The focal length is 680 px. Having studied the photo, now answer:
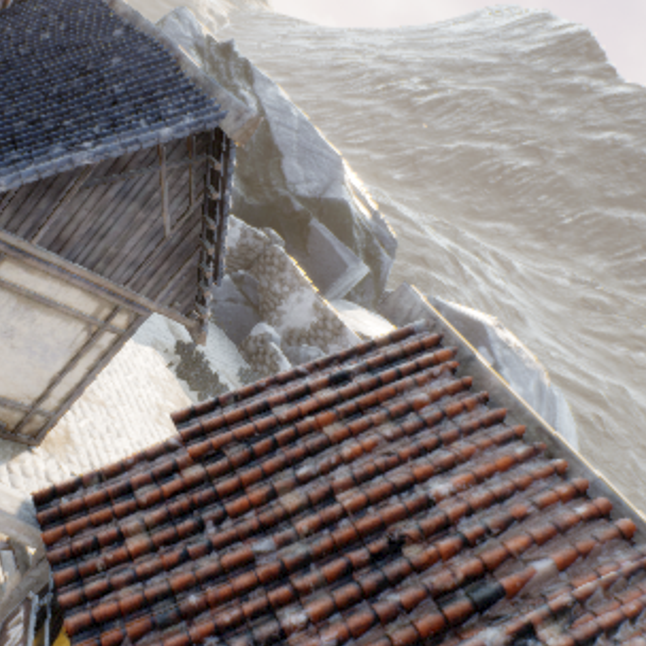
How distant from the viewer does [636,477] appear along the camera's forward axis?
151 feet

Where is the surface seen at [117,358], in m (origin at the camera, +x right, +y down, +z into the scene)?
(-4.67, 0.78, 14.84)

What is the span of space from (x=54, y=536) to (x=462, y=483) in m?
3.01

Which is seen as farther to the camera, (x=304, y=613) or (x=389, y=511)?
(x=389, y=511)

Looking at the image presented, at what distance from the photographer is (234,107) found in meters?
7.83

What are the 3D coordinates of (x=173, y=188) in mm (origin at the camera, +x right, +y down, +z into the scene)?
(-1998, -1794, 8667)

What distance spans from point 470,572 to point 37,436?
753cm

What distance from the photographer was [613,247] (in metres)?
87.9

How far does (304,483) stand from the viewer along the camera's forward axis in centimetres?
533

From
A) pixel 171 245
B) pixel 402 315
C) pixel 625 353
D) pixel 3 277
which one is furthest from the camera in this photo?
pixel 625 353

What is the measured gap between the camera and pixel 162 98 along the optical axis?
825 centimetres

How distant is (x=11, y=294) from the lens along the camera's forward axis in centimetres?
831

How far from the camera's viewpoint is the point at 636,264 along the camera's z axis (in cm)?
8636

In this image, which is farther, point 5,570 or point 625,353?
point 625,353

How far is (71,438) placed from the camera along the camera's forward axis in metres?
11.2

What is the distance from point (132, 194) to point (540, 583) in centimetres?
613

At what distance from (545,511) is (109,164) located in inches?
231

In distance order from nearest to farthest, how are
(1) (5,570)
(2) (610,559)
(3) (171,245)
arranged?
(2) (610,559)
(1) (5,570)
(3) (171,245)

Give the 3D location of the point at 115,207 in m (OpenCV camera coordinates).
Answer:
(-2.69, -1.51, 8.37)

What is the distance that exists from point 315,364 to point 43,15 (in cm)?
844

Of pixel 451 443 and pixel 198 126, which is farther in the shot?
pixel 198 126

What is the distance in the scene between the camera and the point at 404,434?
18.7 ft

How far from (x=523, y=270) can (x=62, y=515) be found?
72.4 m
